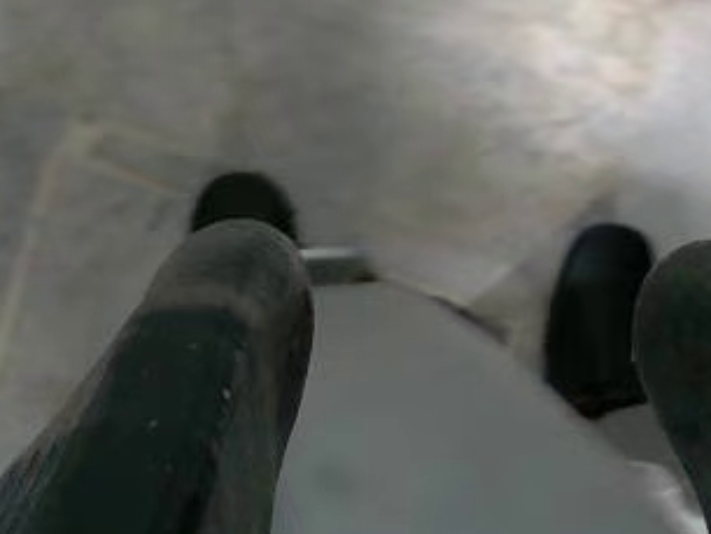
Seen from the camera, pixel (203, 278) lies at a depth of 81 mm.
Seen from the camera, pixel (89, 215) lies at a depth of 615 mm.
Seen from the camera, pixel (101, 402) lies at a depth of 66 mm.
